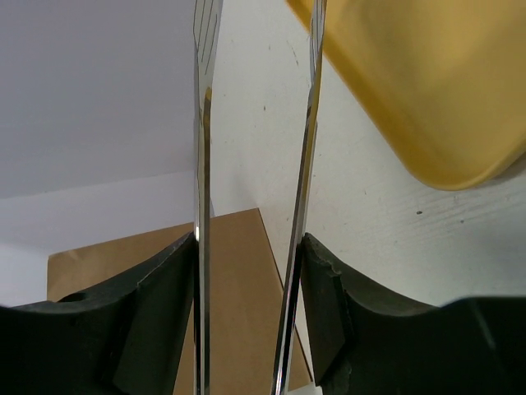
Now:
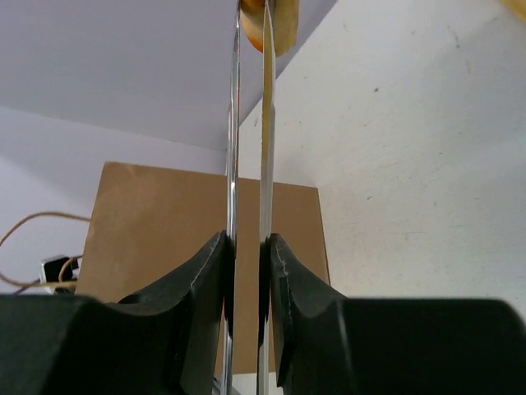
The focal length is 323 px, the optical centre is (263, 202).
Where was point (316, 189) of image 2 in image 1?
[257, 209]
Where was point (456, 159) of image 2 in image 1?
[324, 181]
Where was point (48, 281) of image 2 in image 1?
hidden
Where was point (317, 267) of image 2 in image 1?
[274, 289]
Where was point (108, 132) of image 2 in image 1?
[91, 189]
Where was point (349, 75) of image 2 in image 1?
[247, 92]
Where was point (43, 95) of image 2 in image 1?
[19, 180]
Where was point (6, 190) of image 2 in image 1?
[19, 273]
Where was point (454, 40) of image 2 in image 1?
[294, 55]
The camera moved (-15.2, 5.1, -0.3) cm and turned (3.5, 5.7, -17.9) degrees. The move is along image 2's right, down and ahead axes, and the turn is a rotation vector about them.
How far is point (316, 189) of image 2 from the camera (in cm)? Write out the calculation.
In image 1: (257, 209)
Lens distortion: small
Corrected for the turn = (257, 209) rotated by (-3.5, -5.7, 17.9) degrees = (220, 221)
Disparity in x = 220 − 316 = -96 px
Pixels from centre = 220 − 263 = -43 px
Depth = (focal length × move right − pixels from centre × move ahead) / disparity = (323 × (-15.2) − (-43) × (-0.3)) / (-96) = (-4909.6 − 12.9) / (-96) = -4922.5 / (-96) = 51.3 cm
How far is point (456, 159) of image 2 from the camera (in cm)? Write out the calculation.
In image 1: (324, 181)
Lens distortion: small
Corrected for the turn = (324, 181) rotated by (-3.5, -5.7, 17.9) degrees = (292, 215)
Disparity in x = 292 − 456 = -164 px
Pixels from centre = 292 − 263 = 29 px
Depth = (focal length × move right − pixels from centre × move ahead) / disparity = (323 × (-15.2) − 29 × (-0.3)) / (-164) = (-4909.6 − (-8.7)) / (-164) = -4900.9 / (-164) = 29.9 cm
